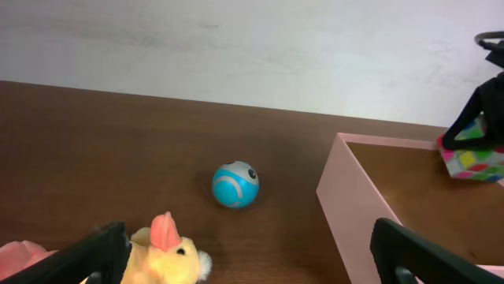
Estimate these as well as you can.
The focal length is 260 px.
Sweeping the blue-striped ball away from the multicoloured cube at pixel (475,165) means moving it which way in the image, left or right? -> left
Suppose a detector swapped the horizontal pixel positions of the blue-striped ball and the multicoloured cube at pixel (475,165), with x growing rightward. Would the x-value it gives the multicoloured cube at pixel (475,165) be too large or too small? -> too small
